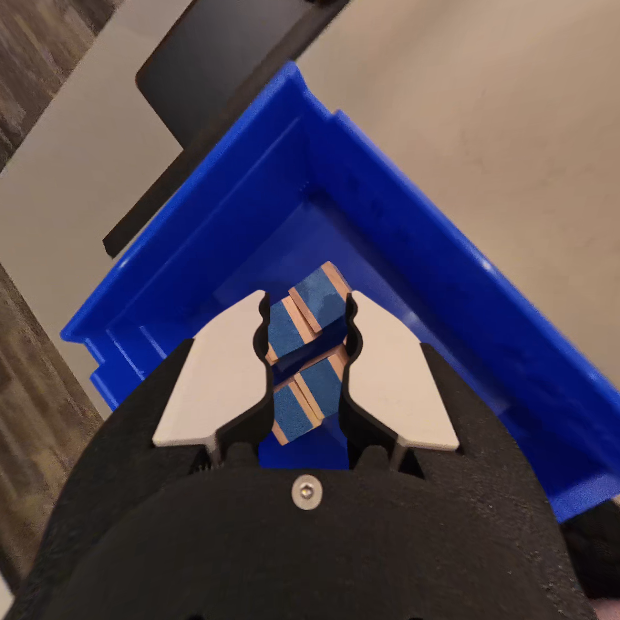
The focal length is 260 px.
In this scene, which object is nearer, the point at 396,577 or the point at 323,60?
the point at 396,577

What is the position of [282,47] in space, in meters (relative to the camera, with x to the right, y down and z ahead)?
(-0.024, -0.229, 0.227)

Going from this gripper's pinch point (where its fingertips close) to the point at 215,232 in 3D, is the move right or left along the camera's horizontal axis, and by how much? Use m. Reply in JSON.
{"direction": "left", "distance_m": 0.066}

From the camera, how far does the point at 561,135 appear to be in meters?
0.186

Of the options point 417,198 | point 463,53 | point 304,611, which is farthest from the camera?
point 463,53

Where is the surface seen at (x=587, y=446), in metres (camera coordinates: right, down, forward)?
(0.163, 0.080, 0.153)

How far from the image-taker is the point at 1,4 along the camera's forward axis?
1244 mm

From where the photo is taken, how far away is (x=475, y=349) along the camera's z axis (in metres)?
0.197

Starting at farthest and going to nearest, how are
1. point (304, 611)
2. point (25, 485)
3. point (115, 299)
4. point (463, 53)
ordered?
point (25, 485)
point (463, 53)
point (115, 299)
point (304, 611)

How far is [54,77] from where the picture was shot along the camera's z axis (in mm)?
1195

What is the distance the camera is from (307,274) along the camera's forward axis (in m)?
0.231

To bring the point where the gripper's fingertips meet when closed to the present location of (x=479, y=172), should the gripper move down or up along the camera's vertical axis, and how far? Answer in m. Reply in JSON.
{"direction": "up", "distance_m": 0.097}

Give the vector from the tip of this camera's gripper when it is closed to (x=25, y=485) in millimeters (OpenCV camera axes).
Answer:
(-1583, 985, 1302)

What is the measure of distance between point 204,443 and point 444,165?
0.792 feet

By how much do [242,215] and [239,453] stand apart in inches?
6.58

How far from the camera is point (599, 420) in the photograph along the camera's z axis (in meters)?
0.123

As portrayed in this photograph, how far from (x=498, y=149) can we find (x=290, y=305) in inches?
7.69

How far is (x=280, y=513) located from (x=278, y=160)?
18.0 centimetres

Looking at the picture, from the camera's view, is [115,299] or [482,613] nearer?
[482,613]

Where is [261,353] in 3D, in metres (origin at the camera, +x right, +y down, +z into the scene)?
(-0.019, 0.017, 0.104)

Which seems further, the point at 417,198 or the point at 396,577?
the point at 417,198

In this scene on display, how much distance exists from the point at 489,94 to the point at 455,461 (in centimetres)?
25.8

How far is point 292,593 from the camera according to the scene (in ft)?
0.126

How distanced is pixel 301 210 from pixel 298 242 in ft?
0.092

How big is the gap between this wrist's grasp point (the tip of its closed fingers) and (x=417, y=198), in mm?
70

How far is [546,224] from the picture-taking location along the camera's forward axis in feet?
0.627

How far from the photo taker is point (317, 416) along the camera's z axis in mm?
196
